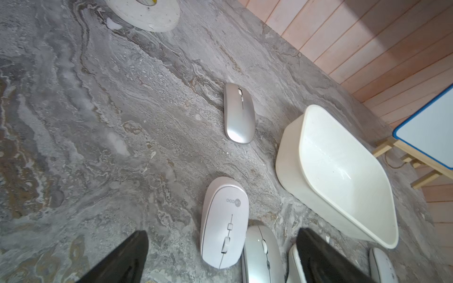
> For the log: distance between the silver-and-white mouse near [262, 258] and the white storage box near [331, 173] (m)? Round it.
Approx. 0.25m
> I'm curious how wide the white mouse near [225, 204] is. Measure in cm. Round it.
Approx. 6cm
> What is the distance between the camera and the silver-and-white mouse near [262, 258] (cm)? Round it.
Approx. 19cm
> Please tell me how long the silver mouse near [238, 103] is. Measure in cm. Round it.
Approx. 10cm
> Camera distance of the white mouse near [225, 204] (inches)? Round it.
Approx. 7in
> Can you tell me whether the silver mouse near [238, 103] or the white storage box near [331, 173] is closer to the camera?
The silver mouse
